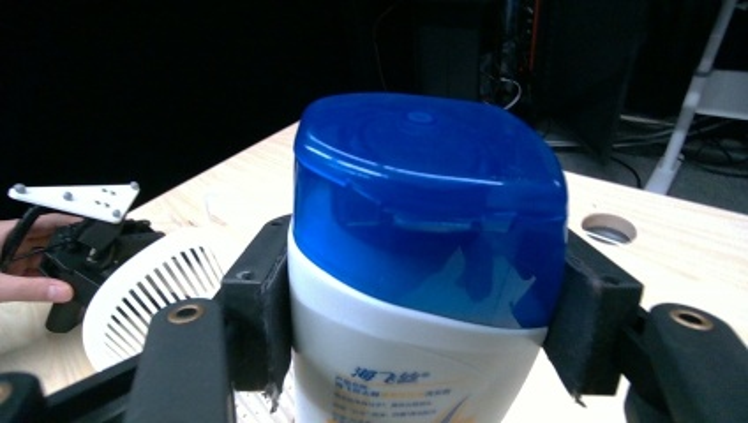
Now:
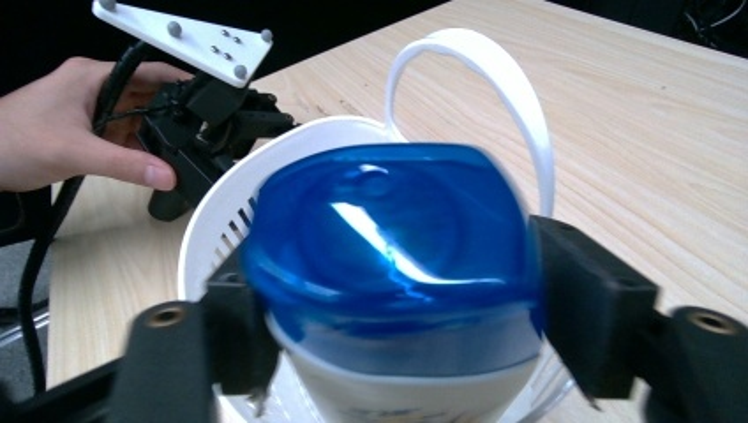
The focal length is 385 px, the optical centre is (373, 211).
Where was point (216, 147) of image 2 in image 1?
[103, 264]
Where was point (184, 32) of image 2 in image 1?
[74, 196]
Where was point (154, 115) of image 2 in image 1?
[52, 250]
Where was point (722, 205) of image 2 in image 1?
hidden
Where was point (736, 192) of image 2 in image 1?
hidden
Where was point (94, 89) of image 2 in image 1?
[1, 240]
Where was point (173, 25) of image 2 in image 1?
[67, 194]
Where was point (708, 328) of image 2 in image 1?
on the gripper
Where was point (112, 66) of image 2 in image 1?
[15, 222]
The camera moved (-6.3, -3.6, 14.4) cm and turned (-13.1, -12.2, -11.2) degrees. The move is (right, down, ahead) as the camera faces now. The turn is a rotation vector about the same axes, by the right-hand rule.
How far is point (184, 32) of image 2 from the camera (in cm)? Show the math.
In image 1: (74, 196)
Lens distortion: small
Without the rotation = (74, 196) rotated by (13.1, 12.2, 11.2) degrees = (193, 67)
Shift in y = 67 - 32 = 35 px
Pixels from centre = 67 - 211 = -144 px
Depth = (focal length × move down - pixels from centre × move ahead) / shift = (385 × (-3.6) - (-144) × 14.4) / 35 = (-1386 - (-2073.6)) / 35 = 687.6 / 35 = 19.6 cm
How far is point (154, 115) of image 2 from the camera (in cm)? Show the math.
In image 1: (52, 250)
Lens distortion: small
Without the rotation = (52, 250) rotated by (13.1, 12.2, 11.2) degrees = (174, 114)
Shift in x = 174 - 154 = 20 px
Pixels from centre = 174 - 373 = -199 px
Depth = (focal length × move right - pixels from centre × move ahead) / shift = (385 × (-6.3) - (-199) × 14.4) / 20 = (-2425.5 - (-2865.6)) / 20 = 440.1 / 20 = 22.0 cm
